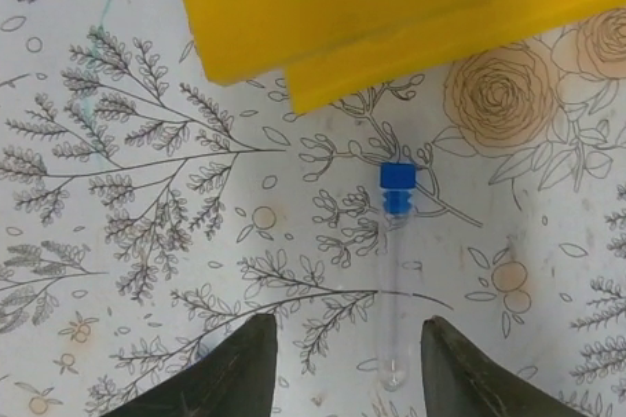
> Suppose a toy car drives from the yellow test-tube rack at (423, 0) straight to the photo's left side. Does it have to cross the middle of the photo?
yes
> Which border of the image, left or right, is nearer to the yellow test-tube rack at (423, 0)?
right
